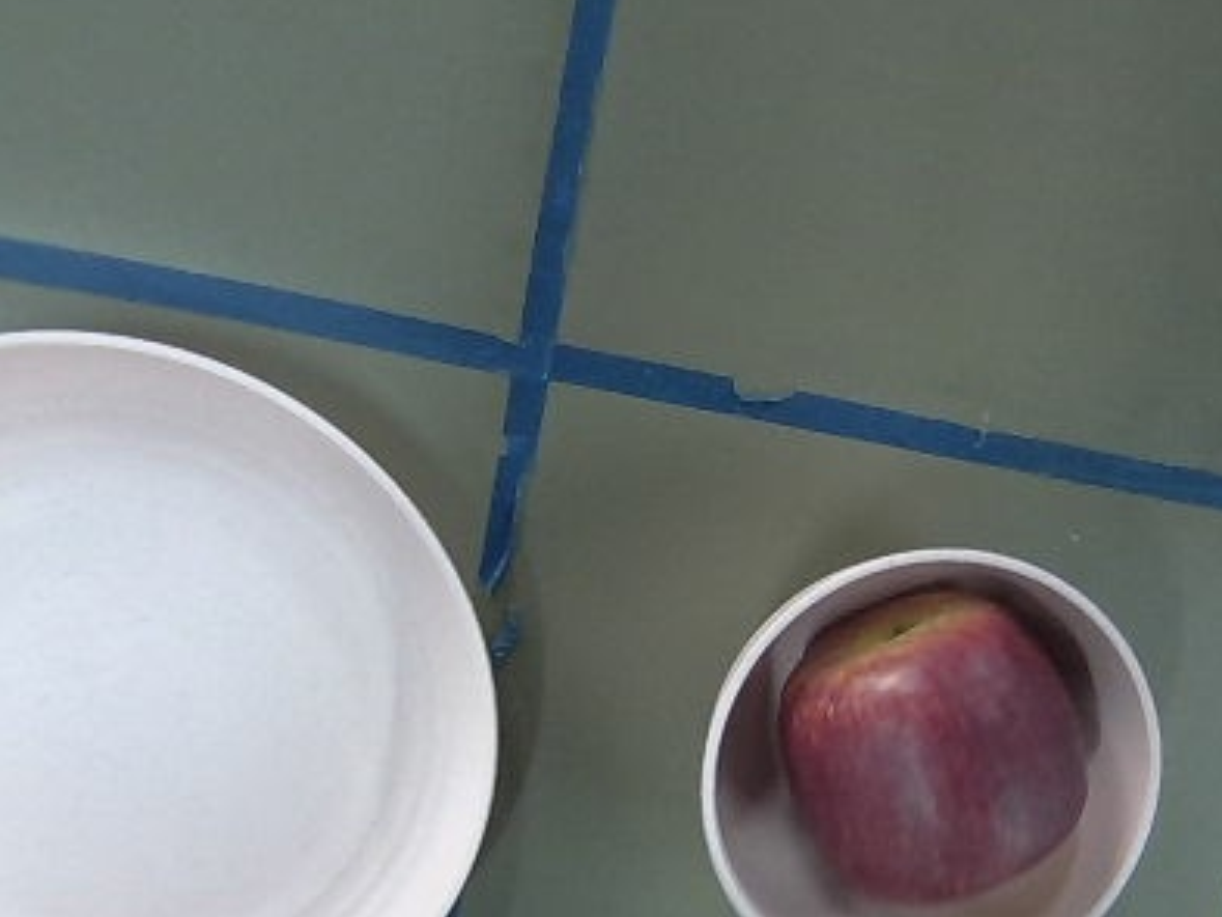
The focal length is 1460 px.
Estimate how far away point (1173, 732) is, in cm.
43.0
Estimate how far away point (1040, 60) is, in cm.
38.4
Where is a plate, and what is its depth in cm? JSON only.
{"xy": [101, 700], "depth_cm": 37.5}
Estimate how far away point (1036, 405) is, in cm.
40.4
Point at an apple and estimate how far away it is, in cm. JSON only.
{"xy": [928, 713], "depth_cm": 35.0}
